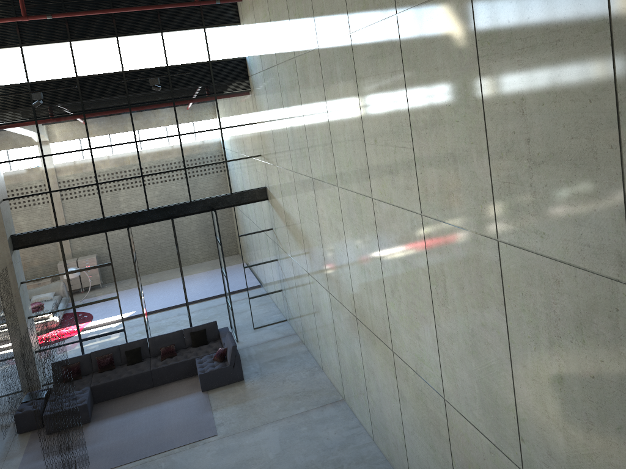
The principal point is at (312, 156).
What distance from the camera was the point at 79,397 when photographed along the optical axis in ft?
37.8

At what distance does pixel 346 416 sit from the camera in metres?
10.2

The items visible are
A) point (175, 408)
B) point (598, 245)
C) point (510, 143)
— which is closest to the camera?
point (598, 245)

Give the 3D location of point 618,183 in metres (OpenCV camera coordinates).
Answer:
(1.99, 0.18, 3.49)

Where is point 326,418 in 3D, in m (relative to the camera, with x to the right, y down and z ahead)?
(0.25, 5.01, 10.23)

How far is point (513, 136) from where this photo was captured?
4407 millimetres

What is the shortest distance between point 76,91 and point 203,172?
12.0ft

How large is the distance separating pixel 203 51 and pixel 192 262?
1097 cm

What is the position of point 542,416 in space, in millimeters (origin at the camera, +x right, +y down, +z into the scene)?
(2000, 2267, 4673)

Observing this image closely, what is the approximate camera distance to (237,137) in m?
14.3

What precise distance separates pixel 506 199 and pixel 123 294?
57.1 feet

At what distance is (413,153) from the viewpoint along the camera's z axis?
20.1ft

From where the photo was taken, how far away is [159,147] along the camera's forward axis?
13738 millimetres

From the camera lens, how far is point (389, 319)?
7.68 m

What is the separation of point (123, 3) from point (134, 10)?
78 centimetres

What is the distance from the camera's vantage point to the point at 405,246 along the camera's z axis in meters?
6.77

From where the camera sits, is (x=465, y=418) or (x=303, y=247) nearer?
(x=465, y=418)

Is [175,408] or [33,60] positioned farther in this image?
[33,60]

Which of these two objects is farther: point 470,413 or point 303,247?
point 303,247

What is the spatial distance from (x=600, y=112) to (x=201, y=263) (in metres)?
20.1

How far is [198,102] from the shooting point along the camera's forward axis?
45.8 feet

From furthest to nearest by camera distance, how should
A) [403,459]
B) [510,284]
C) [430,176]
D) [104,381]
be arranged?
1. [104,381]
2. [403,459]
3. [430,176]
4. [510,284]

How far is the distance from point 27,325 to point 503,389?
11738 millimetres
